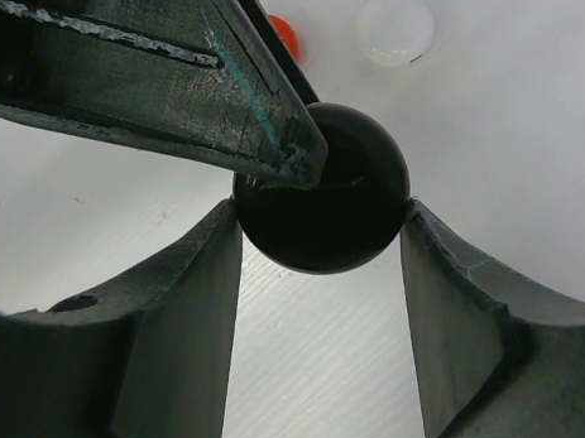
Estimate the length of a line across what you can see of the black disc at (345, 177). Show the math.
True size: about 4.5 cm
Opposite edges: (265, 254), (390, 136)
Apparent size = sqrt((390 - 265)^2 + (254 - 136)^2) = 172 px
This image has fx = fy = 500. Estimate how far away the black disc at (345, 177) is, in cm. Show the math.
Depth = focal length * true size / apparent size = 500 * 4.5 / 172 = 13.1 cm
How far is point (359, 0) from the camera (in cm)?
32.9
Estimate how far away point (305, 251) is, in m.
0.128
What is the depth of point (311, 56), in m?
0.325
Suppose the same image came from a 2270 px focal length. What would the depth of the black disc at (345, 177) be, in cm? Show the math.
Depth = focal length * true size / apparent size = 2270 * 4.5 / 172 = 59.4 cm
